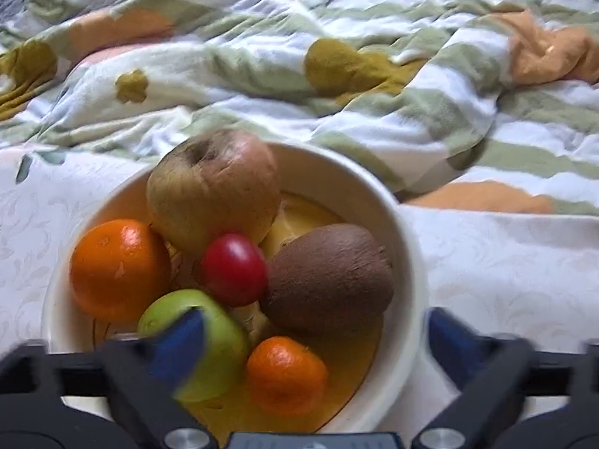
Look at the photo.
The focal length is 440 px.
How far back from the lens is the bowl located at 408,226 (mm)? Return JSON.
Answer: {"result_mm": 206}
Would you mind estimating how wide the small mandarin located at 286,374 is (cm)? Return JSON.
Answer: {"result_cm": 3.6}
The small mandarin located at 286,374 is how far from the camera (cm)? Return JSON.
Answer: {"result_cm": 16.7}
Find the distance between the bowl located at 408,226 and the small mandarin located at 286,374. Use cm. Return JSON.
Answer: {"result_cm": 9.1}
